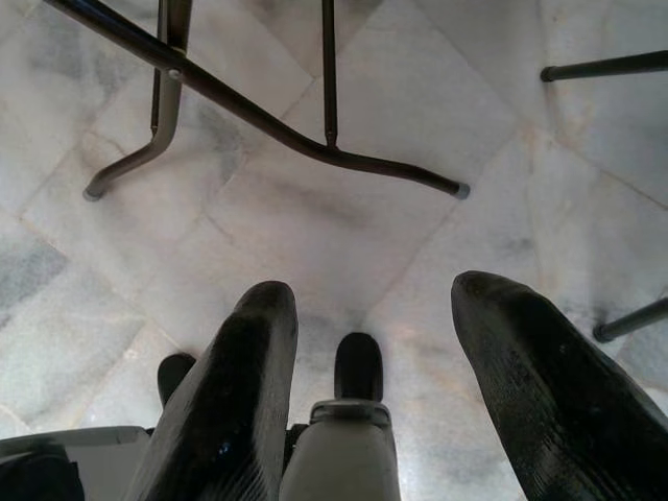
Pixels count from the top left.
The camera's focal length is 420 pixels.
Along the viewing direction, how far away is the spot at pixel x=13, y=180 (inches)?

30.1 in

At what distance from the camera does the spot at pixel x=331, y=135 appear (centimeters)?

57.2 cm

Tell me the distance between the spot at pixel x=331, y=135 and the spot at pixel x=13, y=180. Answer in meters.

0.612 m

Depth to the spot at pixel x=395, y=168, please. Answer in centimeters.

59.2 cm

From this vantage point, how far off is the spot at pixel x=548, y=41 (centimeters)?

72.2 cm

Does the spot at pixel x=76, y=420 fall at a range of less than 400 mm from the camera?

no

